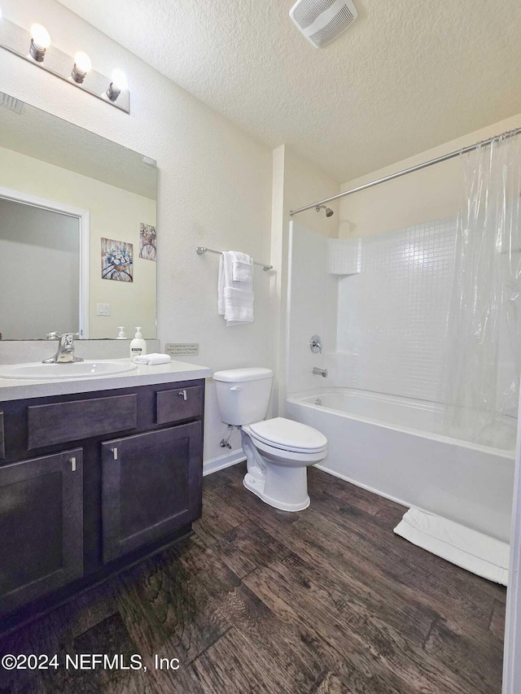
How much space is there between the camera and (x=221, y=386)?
1.93 meters

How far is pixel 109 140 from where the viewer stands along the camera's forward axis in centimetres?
153

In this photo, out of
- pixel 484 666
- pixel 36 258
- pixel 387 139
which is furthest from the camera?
pixel 387 139

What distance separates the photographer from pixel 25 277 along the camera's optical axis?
1.33m

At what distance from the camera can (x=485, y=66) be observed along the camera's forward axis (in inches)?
62.3

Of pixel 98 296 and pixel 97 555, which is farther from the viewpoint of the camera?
pixel 98 296

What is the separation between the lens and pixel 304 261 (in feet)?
8.23

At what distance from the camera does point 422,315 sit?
2359 mm

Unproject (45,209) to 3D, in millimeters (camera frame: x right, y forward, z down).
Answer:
(-1003, 1352, -641)

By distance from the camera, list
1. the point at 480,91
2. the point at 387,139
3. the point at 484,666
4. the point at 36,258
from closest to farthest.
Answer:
the point at 484,666
the point at 36,258
the point at 480,91
the point at 387,139

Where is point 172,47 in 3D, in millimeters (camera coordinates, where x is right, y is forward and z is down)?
(-467, 1534, -1584)

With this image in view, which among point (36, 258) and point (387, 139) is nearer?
point (36, 258)

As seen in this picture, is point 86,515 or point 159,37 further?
point 159,37

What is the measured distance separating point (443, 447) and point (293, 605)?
110 centimetres

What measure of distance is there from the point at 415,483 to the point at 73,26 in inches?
117

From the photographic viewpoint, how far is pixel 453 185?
87.6 inches

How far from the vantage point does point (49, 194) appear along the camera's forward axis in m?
1.36

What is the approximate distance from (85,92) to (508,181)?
7.63 feet

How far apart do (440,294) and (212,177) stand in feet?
6.25

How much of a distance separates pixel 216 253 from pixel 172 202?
1.33 ft

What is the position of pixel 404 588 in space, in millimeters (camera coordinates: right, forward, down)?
(595, 1195, 996)

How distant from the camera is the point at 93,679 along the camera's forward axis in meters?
0.86

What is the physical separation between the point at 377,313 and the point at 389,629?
2.16 meters
